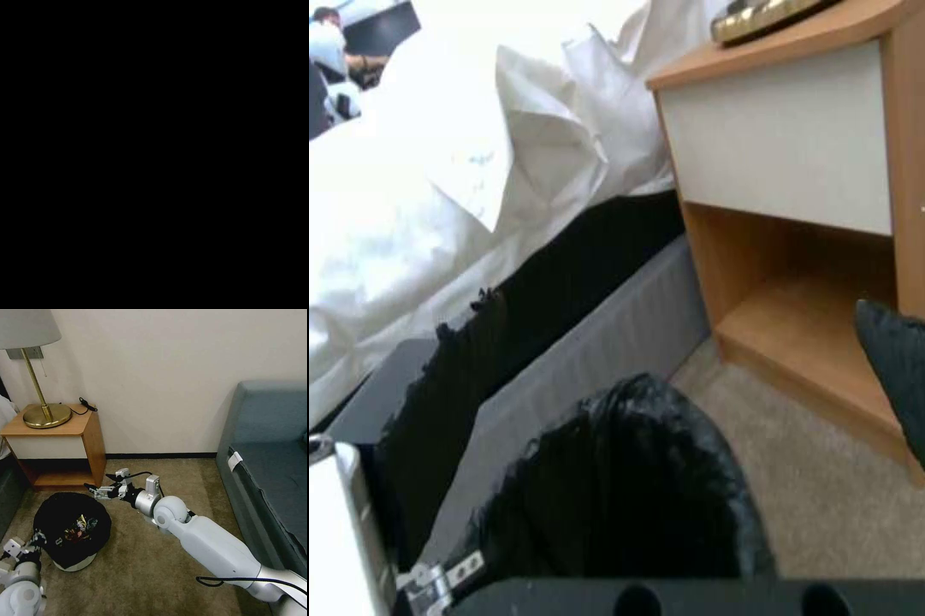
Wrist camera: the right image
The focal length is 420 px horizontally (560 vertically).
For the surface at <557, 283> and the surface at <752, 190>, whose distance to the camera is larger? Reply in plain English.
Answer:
Comparing how far the surface at <557, 283> and the surface at <752, 190> are from the camera, the farther is the surface at <557, 283>.
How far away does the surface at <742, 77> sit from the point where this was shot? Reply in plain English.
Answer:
From the look of it, the surface at <742, 77> is 19.8 inches from the camera.
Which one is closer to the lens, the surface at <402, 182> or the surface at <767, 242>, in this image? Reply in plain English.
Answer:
Checking the surface at <402, 182> against the surface at <767, 242>, the one with less depth is the surface at <402, 182>.
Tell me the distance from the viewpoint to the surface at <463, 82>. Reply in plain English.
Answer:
Seen from the camera, the surface at <463, 82> lies at a depth of 21.5 inches.
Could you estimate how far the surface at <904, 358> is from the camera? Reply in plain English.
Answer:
The estimated depth of the surface at <904, 358> from the camera is 3.6 inches.
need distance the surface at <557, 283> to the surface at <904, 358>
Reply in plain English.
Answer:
The actual distance between the surface at <557, 283> and the surface at <904, 358> is close to 26.0 inches.
